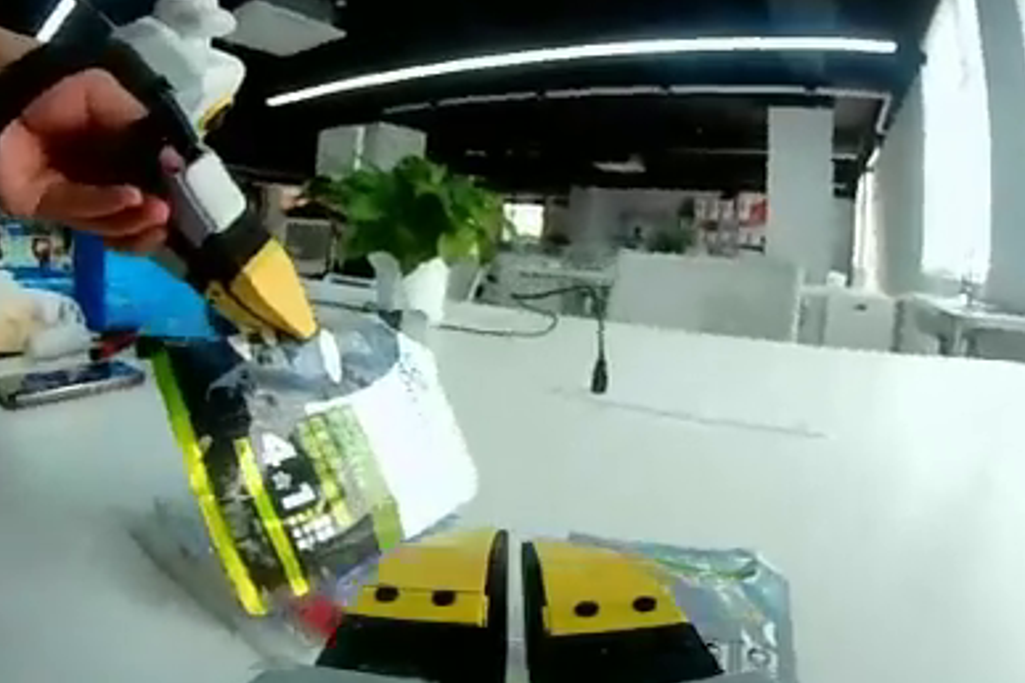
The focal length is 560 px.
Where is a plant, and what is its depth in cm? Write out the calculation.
Pixel: (414, 213)
Endpoints: (399, 163), (416, 265)
Size in the image = √((416 - 399)² + (265 - 163)²) = 103 px
True size ≈ 19.1 cm
Distance = focal length · true size / size in the image = 560 · 19.1 / 103 = 103.8 cm
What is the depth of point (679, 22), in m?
3.750
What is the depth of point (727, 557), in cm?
25.3
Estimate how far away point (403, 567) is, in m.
0.085
